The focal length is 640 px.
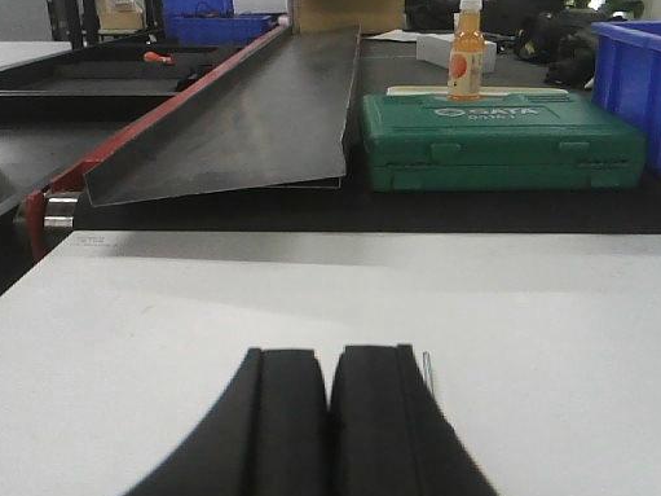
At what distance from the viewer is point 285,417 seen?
96 mm

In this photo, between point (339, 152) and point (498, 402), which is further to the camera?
point (339, 152)

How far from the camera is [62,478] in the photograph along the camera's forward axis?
41.3 cm

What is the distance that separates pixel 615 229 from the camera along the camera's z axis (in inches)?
30.54

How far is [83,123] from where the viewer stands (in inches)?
64.14

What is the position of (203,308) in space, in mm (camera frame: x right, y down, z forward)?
(-121, 58, 615)

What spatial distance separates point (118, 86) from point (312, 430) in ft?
7.495

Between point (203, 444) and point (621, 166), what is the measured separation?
803mm

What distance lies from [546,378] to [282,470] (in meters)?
0.463

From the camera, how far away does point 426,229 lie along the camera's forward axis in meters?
0.784

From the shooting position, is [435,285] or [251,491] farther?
[435,285]

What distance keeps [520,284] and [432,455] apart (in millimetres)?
597

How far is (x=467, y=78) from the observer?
47.63 inches

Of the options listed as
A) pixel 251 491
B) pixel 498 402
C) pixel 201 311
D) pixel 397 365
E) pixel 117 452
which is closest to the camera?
pixel 251 491

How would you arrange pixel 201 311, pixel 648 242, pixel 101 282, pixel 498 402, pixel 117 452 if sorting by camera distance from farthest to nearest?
pixel 648 242 > pixel 101 282 > pixel 201 311 > pixel 498 402 > pixel 117 452

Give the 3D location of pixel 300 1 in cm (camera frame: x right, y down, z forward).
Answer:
(-12.0, -99.8, 256.8)

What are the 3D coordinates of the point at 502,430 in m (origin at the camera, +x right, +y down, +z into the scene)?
(0.120, 0.127, 0.453)

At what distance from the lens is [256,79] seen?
1.506 meters

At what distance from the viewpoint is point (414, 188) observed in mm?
798

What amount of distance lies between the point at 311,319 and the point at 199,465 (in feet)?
1.685

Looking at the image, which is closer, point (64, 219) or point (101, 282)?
point (101, 282)

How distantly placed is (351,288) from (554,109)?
0.443 metres

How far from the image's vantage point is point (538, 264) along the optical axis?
0.698 meters
